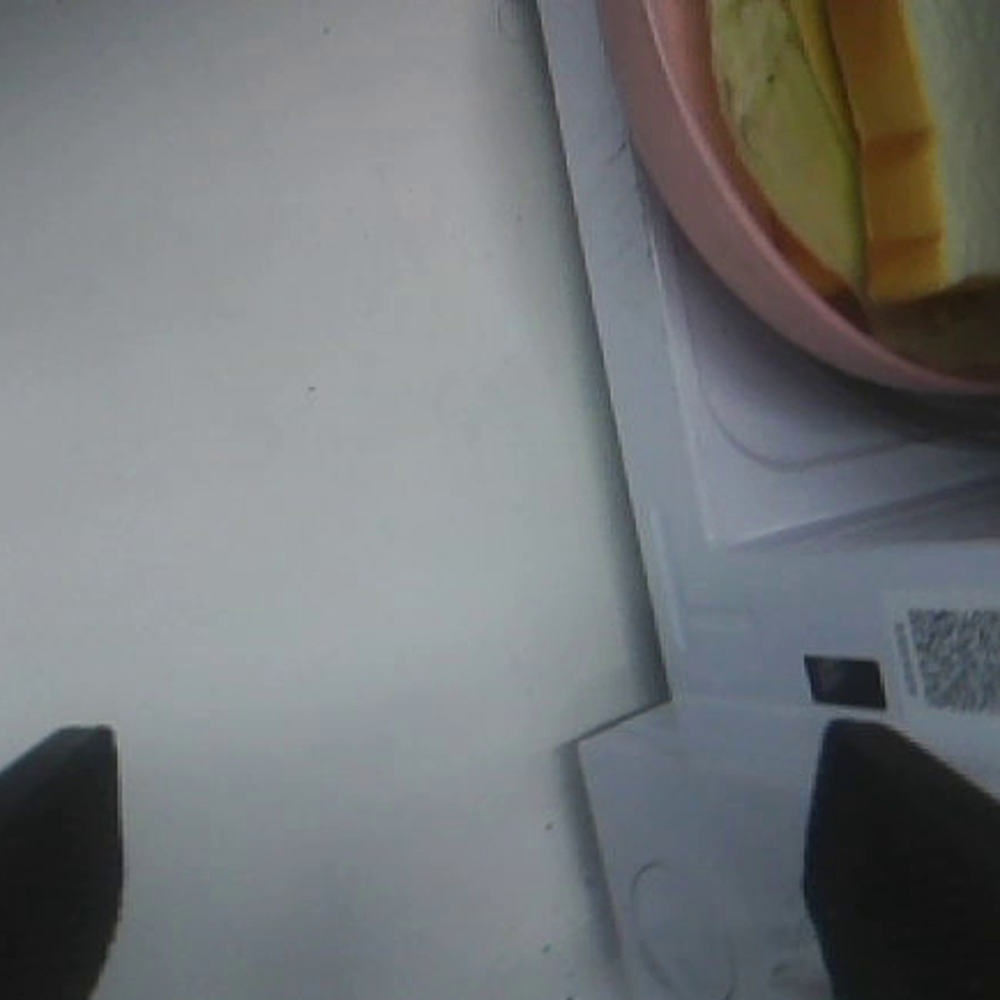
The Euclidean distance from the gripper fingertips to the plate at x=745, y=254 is 18.8 centimeters.
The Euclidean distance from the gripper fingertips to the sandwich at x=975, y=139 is 23.4 centimeters.
